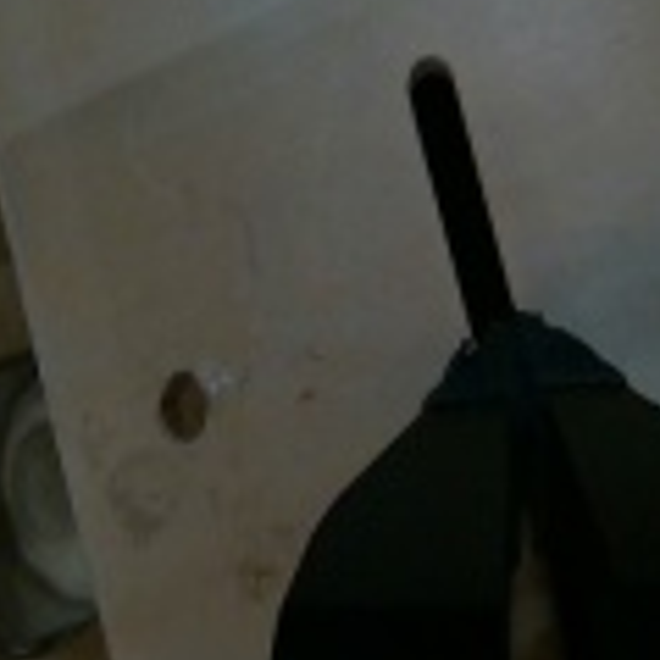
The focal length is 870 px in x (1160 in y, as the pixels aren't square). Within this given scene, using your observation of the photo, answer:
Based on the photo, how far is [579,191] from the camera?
0.442 ft

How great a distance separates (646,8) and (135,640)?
11.2cm

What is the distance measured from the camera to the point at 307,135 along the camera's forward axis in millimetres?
141

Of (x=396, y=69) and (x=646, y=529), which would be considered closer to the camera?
(x=646, y=529)

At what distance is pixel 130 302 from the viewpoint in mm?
147

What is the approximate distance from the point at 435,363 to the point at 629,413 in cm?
4.2

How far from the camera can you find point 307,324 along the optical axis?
5.59 inches

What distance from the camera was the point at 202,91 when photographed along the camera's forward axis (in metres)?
0.14

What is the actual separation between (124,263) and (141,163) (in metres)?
0.01

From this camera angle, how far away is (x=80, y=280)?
14.8 cm

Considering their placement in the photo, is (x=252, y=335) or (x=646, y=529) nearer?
(x=646, y=529)

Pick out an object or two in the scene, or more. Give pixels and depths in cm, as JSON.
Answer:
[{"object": "wooden box", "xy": [485, 58], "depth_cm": 13.6}]

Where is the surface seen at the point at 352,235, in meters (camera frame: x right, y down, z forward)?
(0.004, -0.011, 0.140)

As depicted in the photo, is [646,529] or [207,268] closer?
[646,529]

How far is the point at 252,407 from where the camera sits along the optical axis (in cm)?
14.4

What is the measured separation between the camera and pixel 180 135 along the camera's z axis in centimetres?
14.5

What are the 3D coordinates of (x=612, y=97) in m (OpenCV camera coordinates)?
(0.045, -0.028, 0.133)

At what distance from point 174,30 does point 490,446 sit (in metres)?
0.08
